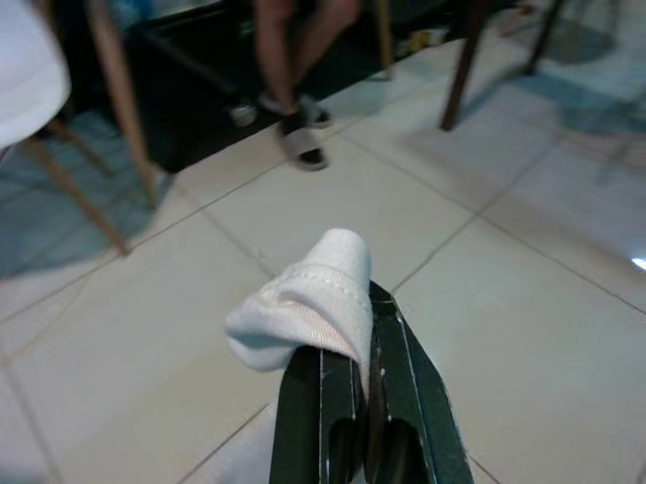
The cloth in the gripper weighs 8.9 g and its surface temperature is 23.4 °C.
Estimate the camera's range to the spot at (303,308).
roughly 77 millimetres

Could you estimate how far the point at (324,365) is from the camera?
roughly 71 millimetres

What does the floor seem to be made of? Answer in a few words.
Glossy ceramic tiles

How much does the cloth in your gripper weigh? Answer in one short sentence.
The cloth weighs 8.9 g.

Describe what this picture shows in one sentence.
A dark gripper holds a piece of cloth above a pale tiled floor, with furniture legs and a person's bare lower legs in sandals in the background.

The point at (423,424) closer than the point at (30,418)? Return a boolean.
true

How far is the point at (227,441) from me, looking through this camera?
roughly 801 millimetres

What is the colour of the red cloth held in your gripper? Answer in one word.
White

